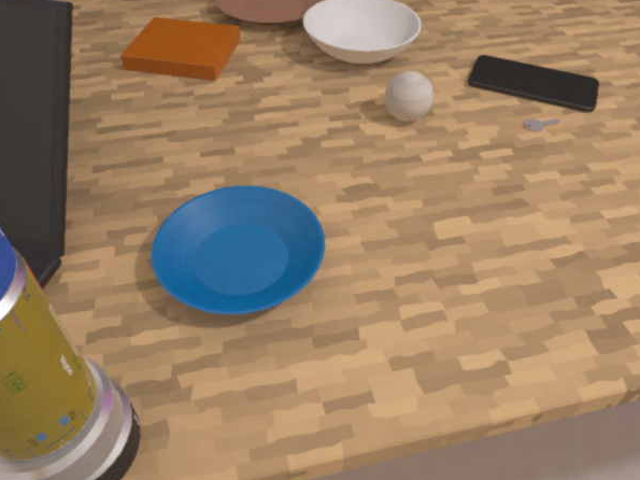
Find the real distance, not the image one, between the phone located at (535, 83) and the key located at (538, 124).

Approx. 8.3 centimeters

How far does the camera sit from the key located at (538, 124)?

Approx. 65.2 centimeters

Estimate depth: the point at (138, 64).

Approx. 71.8 centimeters

